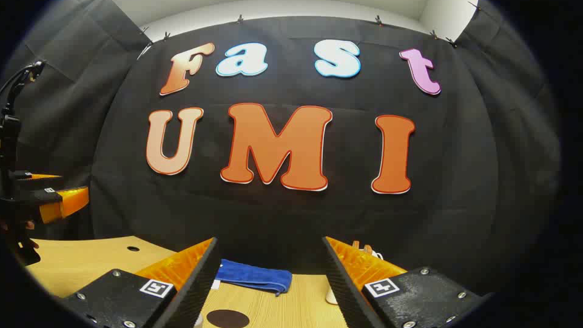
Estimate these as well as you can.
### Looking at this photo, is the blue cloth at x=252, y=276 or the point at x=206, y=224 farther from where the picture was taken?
The point at x=206, y=224

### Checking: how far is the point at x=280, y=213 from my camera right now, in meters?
0.613 m

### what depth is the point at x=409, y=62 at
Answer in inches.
25.8 in

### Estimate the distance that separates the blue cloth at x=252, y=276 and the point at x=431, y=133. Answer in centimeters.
85.2 cm

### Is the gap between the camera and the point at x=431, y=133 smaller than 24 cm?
No

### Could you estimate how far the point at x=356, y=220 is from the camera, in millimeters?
594 mm

